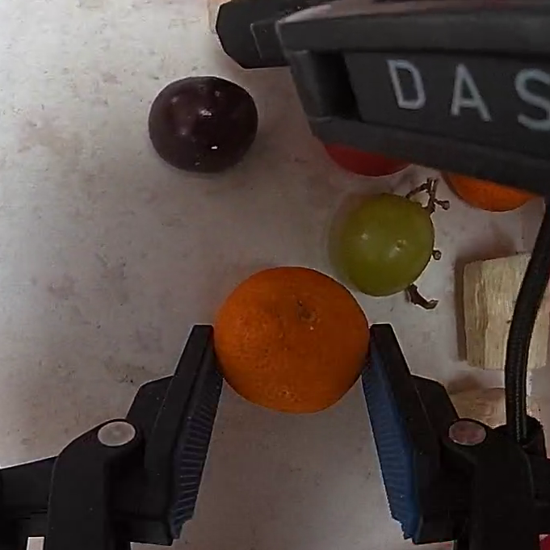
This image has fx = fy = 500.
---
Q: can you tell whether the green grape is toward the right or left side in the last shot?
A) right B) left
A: A)
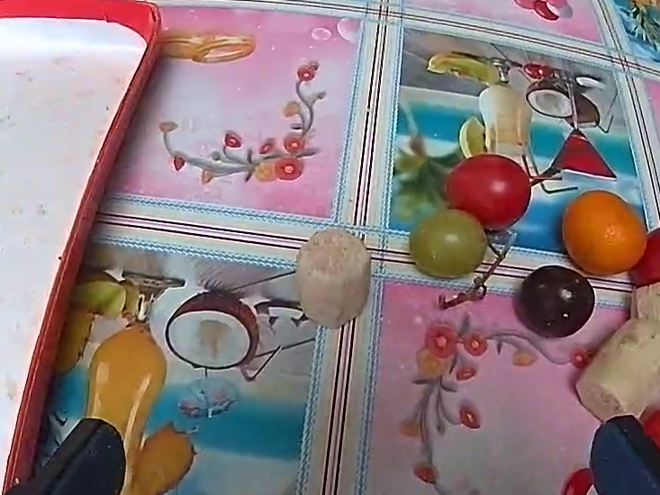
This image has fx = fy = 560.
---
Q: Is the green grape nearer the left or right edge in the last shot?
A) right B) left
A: A)
